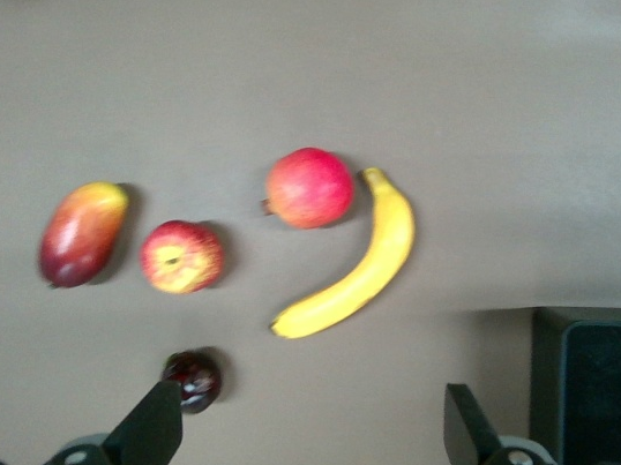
Operator: Robot, is the round red fruit at (311, 187) under 40 cm from your finger tips? True or false?
Robot: true
Operator: Robot, is the yellow banana under 50 cm from your finger tips? True or false?
Robot: true
Operator: Robot, is the small dark red fruit at (189, 379) under 74 cm from your finger tips? True or false?
Robot: true
